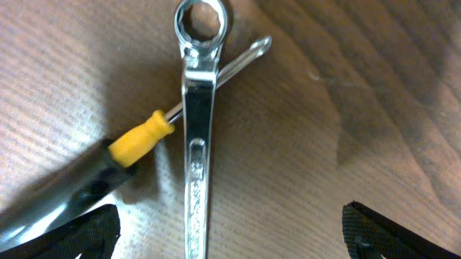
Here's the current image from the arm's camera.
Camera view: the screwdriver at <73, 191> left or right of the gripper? left
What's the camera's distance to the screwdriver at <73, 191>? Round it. ~10 cm
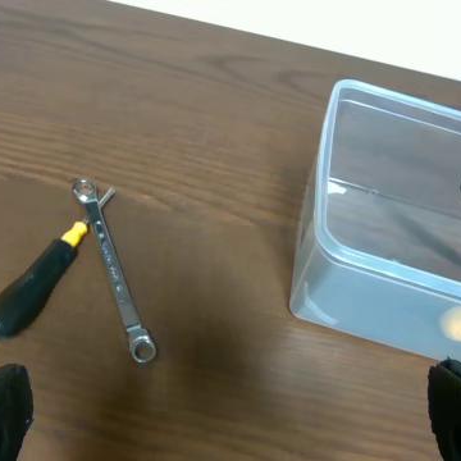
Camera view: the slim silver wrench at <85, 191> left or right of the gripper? left
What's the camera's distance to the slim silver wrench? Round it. ~35 cm
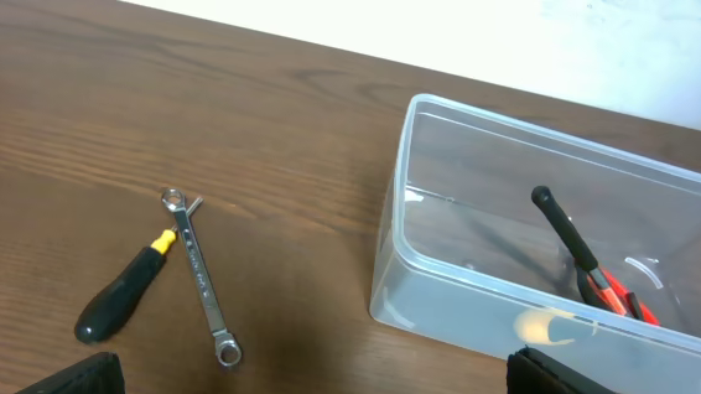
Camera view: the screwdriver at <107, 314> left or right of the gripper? left
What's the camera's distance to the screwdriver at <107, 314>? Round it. ~26 cm
